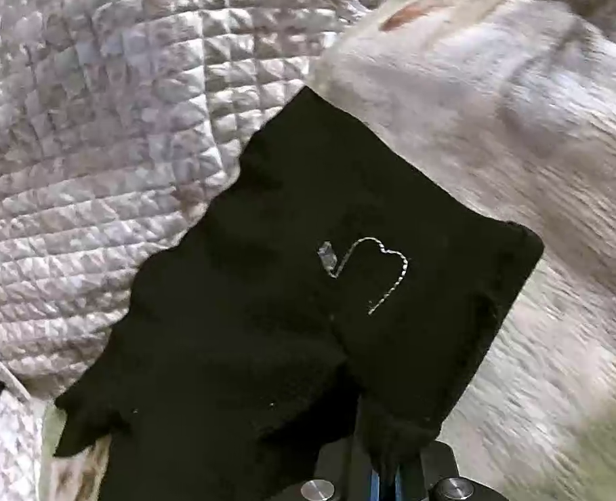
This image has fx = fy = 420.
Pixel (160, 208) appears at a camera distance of 515mm.
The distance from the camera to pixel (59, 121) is 455mm.
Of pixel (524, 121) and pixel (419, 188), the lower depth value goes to pixel (524, 121).
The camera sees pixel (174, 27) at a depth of 395mm.
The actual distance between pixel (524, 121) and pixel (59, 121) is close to 524mm.
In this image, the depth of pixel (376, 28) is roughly 344mm.
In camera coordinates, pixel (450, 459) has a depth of 85mm.
